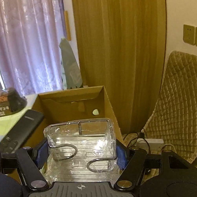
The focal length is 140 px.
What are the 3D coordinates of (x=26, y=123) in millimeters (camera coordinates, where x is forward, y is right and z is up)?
(185, -99, -34)

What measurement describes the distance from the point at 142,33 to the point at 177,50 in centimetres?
20.6

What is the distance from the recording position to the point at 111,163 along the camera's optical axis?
0.109 m

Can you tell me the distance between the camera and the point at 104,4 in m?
0.571

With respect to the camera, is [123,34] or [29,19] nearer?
[123,34]

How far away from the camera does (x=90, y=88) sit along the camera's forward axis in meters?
0.440

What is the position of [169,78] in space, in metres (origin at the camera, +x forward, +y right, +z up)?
(0.687, 0.362, 0.106)

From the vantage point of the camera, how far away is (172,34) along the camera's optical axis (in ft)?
2.200

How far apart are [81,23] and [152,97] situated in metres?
0.624

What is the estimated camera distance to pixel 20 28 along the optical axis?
3.913ft

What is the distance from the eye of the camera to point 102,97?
462mm

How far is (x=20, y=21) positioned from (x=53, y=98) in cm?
121.5

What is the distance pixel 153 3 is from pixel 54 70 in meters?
1.170

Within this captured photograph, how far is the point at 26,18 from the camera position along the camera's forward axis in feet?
3.777

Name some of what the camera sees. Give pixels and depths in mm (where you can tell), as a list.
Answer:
- quilted chair [195, 108]: 523 mm
- purple curtain [6, 39]: 1192 mm
- clear plastic case [81, 143]

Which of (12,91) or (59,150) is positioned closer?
(59,150)

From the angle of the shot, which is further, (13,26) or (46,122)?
(13,26)

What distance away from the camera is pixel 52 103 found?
453mm
